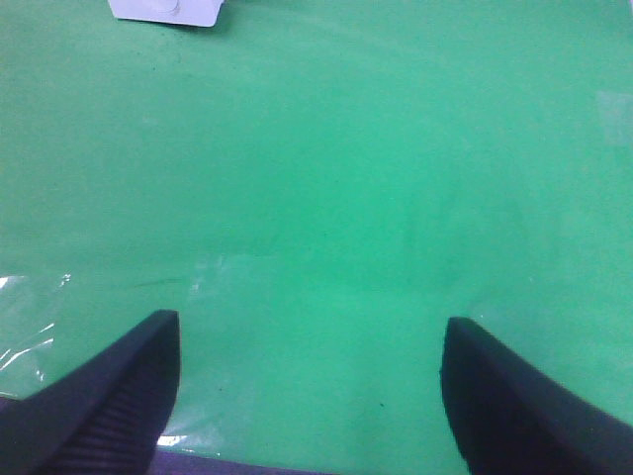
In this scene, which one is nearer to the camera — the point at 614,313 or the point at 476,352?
the point at 476,352

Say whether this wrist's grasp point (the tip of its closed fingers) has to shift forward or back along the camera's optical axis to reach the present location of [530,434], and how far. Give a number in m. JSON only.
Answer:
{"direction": "back", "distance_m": 0.039}

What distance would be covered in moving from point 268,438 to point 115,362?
0.852ft

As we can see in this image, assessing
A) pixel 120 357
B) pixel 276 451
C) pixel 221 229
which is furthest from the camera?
pixel 221 229

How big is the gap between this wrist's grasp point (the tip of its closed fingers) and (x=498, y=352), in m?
0.04

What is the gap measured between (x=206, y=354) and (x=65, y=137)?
8.53 inches

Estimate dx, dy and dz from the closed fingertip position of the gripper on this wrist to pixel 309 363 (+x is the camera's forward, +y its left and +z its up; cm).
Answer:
(22.0, 0.6, -6.8)

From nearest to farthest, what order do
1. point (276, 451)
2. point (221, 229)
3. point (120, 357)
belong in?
point (120, 357) → point (276, 451) → point (221, 229)

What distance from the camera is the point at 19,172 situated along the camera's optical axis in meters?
0.39

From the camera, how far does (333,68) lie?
1.474ft

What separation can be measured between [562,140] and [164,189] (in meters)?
0.33

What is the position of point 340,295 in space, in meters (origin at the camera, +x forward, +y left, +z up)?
(0.361, -0.017, -0.056)

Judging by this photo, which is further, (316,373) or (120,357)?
(316,373)

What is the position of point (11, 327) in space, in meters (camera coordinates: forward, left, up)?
(0.347, 0.213, -0.075)

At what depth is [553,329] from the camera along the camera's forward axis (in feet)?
1.17

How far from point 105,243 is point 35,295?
5.8cm

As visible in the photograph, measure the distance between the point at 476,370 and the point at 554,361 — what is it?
0.28 meters

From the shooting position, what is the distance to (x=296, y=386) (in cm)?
33.4

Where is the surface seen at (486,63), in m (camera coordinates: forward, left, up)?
(0.458, -0.155, 0.143)

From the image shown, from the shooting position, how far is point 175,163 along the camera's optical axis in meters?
0.40

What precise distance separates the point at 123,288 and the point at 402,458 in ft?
0.73

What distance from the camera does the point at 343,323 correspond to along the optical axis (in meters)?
0.35

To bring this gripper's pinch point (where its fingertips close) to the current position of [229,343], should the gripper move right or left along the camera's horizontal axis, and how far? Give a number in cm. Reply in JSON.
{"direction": "left", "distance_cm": 6.1}

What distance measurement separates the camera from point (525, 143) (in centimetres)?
42.2

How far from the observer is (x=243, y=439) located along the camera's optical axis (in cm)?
32.0

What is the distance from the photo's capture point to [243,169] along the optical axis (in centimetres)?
40.2
